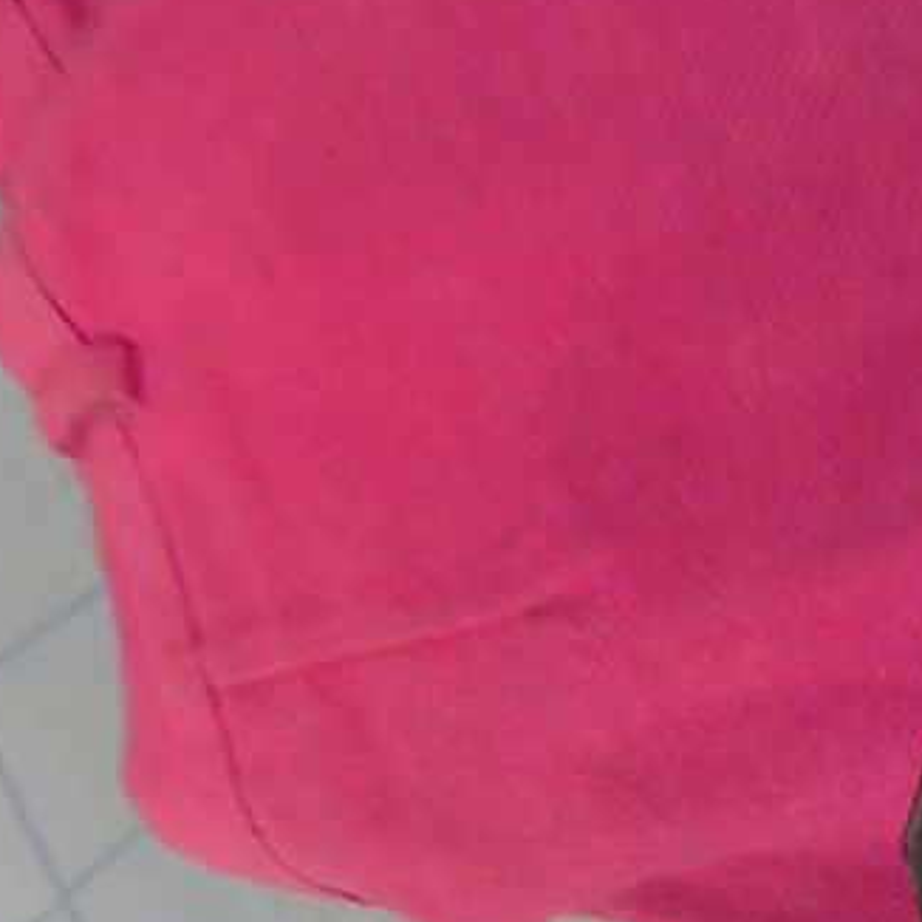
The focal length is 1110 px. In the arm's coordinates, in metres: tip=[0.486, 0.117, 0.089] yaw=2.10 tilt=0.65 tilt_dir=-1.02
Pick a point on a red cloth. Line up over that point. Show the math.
Red cloth: pixel (411, 354)
Spot straight below the gripper: (726, 452)
Offset right in the picture ~ -0.052 m
Offset up in the picture ~ 0.003 m
Picture right, in the arm's axes = (cos(yaw), sin(yaw)) = (cos(2.10), sin(2.10)) = (-0.505, 0.863)
Picture up, in the arm's axes = (-sin(yaw), cos(yaw)) = (-0.863, -0.505)
Move = offset right * picture right + offset up * picture up = -0.052 * (-0.505, 0.863) + 0.003 * (-0.863, -0.505) = (0.024, -0.046) m
Target = tip + move = (0.486, 0.117) + (0.024, -0.046) = (0.510, 0.071) m
Distance to move = sqrt(0.024**2 + (-0.046)**2) = 0.052 m
Lined up to begin with (within 0.02 m)? 0.052 >= 0.02, so no
